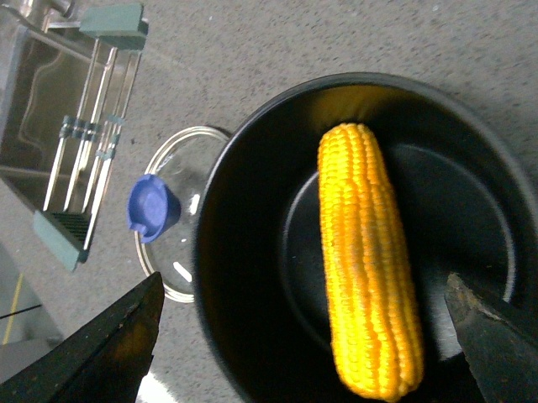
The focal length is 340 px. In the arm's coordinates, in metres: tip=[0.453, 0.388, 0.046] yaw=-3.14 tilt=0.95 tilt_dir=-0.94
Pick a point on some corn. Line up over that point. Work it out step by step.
Corn: pixel (365, 260)
Where the gripper would land: (404, 277)
Gap right in the picture ≈ -0.017 m
Gap up in the picture ≈ 0.009 m
Picture right, in the arm's axes = (cos(yaw), sin(yaw)) = (cos(-3.14), sin(-3.14)) = (-1.000, -0.002)
Picture up, in the arm's axes = (-sin(yaw), cos(yaw)) = (0.002, -1.000)
Move = gap right * picture right + gap up * picture up = -0.017 * (-1.000, -0.002) + 0.009 * (0.002, -1.000) = (0.017, -0.009) m
Goal = tip + move = (0.453, 0.388) + (0.017, -0.009) = (0.470, 0.379) m
Length of the move = sqrt(0.017^2 + (-0.009)^2) = 0.019 m
Already lined up (within 0.02 m)? 0.019 < 0.02, so yes
